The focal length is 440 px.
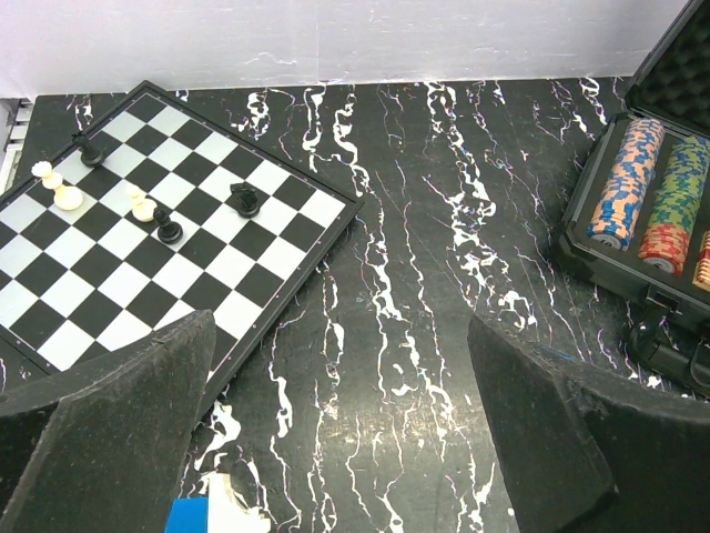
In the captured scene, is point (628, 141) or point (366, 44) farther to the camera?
point (366, 44)

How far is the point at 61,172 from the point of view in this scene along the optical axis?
0.464m

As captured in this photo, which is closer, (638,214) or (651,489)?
(651,489)

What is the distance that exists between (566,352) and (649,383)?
0.271ft

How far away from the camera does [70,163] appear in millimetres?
468

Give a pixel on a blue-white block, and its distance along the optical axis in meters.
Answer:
(201,516), 0.325 meters

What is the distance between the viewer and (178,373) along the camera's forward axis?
11.8 centimetres

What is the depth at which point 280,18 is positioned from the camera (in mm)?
488

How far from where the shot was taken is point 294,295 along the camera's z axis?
436 millimetres

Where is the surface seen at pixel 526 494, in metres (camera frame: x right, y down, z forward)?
(0.043, 0.054, 0.103)

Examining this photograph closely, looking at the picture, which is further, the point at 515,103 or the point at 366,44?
the point at 515,103

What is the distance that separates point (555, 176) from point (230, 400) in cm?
44.4

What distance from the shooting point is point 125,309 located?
400mm

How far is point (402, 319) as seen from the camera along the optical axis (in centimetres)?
43.1

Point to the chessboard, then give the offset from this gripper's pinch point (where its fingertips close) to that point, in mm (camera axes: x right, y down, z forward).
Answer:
(144, 244), offset (-199, -43, 280)

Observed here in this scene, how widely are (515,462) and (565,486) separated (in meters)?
0.025

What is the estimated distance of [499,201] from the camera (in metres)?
0.499

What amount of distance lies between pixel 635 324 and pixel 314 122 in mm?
418

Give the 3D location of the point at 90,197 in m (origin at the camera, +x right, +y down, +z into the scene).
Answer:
(-0.269, -0.076, 0.451)
